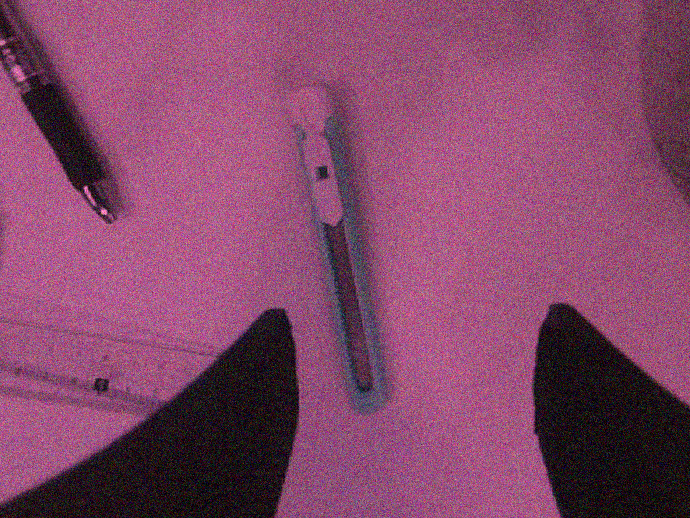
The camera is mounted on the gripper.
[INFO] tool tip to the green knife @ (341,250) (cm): 12.3
